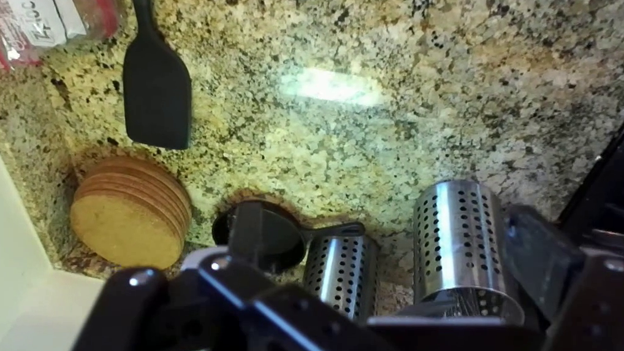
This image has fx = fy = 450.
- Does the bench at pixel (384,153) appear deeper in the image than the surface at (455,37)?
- Yes
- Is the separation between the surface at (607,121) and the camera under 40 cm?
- No
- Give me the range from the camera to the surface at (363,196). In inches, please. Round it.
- About 26 in
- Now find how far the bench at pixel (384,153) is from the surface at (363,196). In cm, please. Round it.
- About 9 cm
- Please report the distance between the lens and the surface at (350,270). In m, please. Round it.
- About 0.66 m
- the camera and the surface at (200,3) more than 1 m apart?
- No
